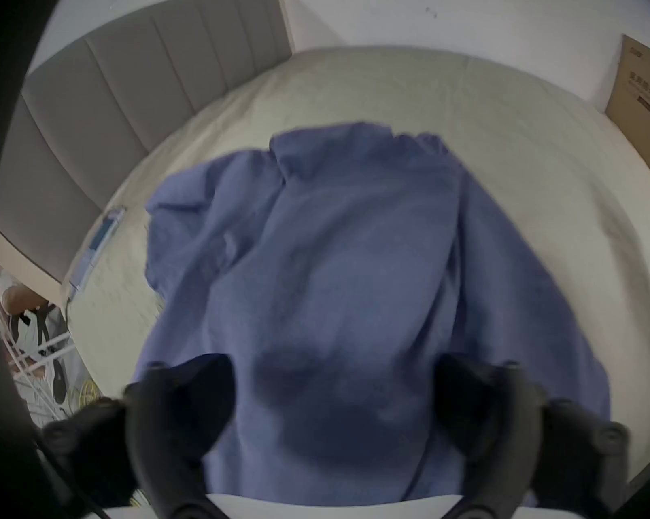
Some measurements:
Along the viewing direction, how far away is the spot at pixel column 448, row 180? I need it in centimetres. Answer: approx. 16.5 centimetres
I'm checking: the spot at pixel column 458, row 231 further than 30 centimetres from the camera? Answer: no
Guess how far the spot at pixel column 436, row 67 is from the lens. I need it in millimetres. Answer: approx. 395 millimetres
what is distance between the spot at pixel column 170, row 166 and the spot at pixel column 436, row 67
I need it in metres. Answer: approx. 0.637 metres
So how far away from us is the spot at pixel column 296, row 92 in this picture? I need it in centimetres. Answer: approx. 37.0 centimetres
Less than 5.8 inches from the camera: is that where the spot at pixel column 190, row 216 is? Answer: no
